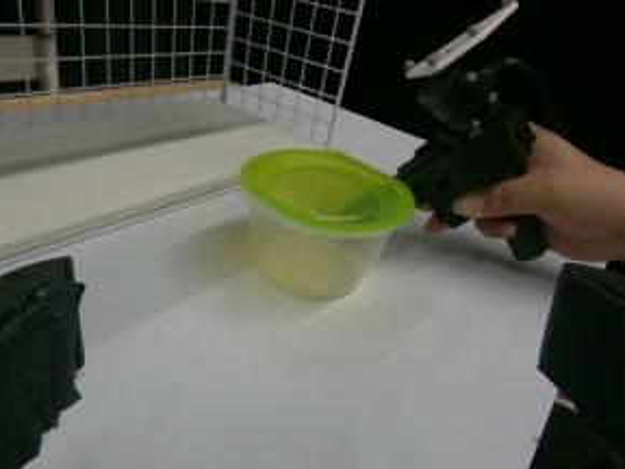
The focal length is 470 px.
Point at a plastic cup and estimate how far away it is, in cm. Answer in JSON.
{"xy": [328, 205], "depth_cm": 31.9}
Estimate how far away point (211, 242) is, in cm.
32.4
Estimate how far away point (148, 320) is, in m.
0.249
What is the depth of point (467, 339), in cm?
28.2
